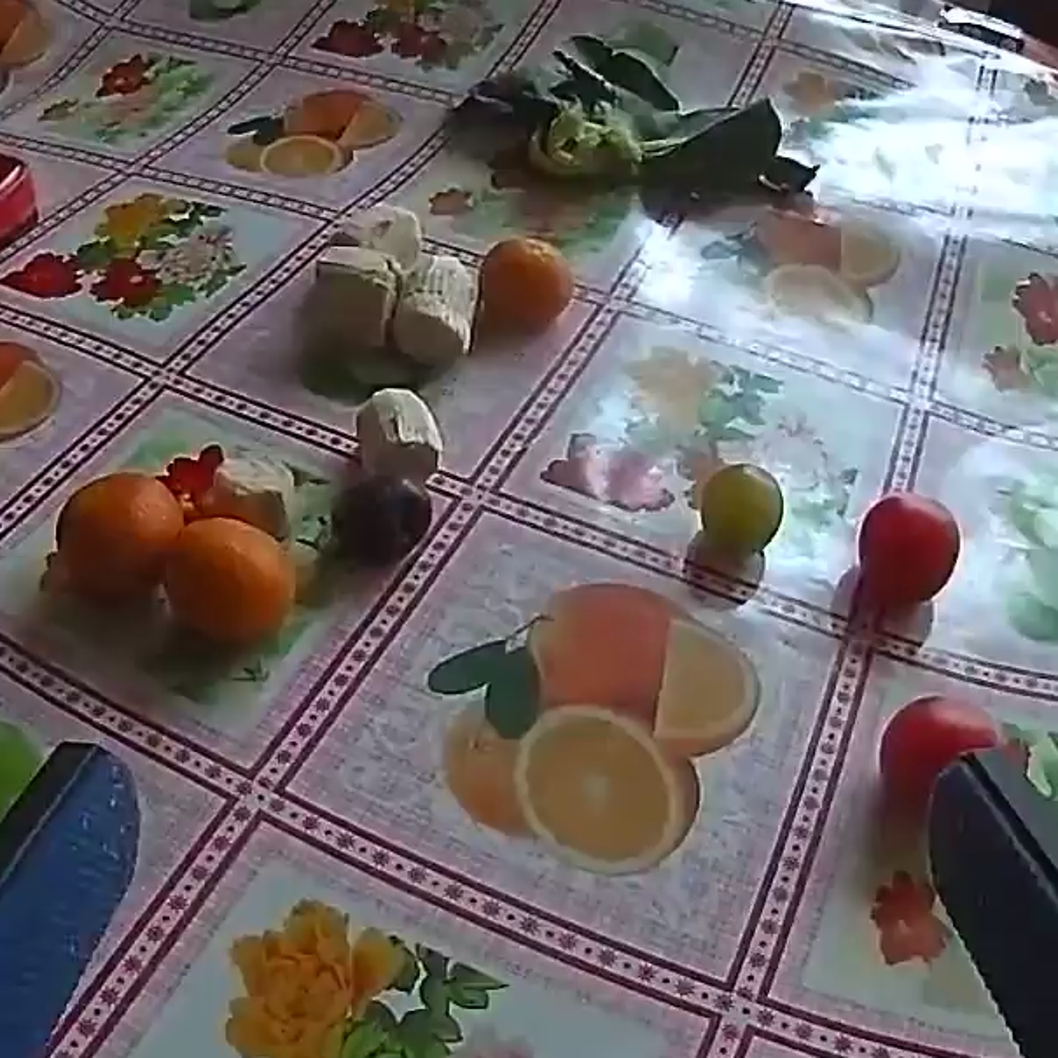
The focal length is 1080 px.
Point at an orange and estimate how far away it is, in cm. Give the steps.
Location: (231, 577)
Opposite edges: (171, 552), (289, 611)
Size in the image = √((289 − 171)² + (611 − 552)²) = 132 px
Real size ≈ 3.5 cm
Distance from the camera = focal length × real size ÷ size in the image = 1080 × 3.5 ÷ 132 = 28.6 cm
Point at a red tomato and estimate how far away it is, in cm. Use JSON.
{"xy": [931, 726], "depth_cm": 25.1}
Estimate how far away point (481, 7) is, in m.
0.579
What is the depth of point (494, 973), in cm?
21.9
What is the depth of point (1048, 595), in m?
0.308
